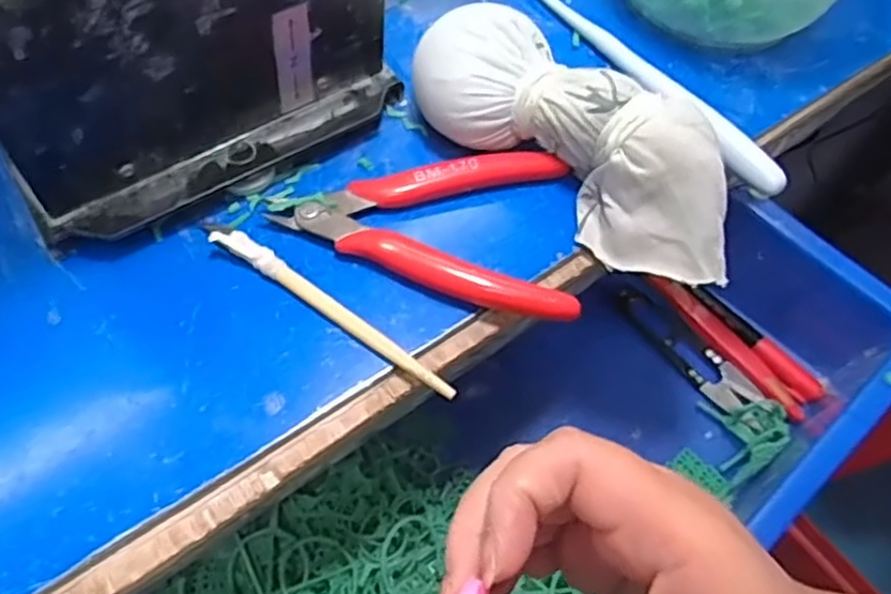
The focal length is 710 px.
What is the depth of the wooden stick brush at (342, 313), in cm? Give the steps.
Opposite edges: (216, 229), (456, 392)
True span across the view ≈ 10.8 cm
Span in the image = √((456 - 216)² + (392 - 229)²) = 290 px
Depth = focal length × true span / span in the image = 710 × 10.8 / 290 = 26.4 cm
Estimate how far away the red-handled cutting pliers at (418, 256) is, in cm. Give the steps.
Opposite edges: (298, 201), (562, 177)
True span across the view ≈ 10.6 cm
Span in the image = √((562 - 298)² + (201 - 177)²) = 265 px
Depth = focal length × true span / span in the image = 710 × 10.6 / 265 = 28.4 cm
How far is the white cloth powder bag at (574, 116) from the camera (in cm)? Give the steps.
Opposite edges: (422, 36), (727, 278)
True span across the view ≈ 15.6 cm
Span in the image = √((727 - 422)² + (278 - 36)²) = 389 px
Depth = focal length × true span / span in the image = 710 × 15.6 / 389 = 28.5 cm
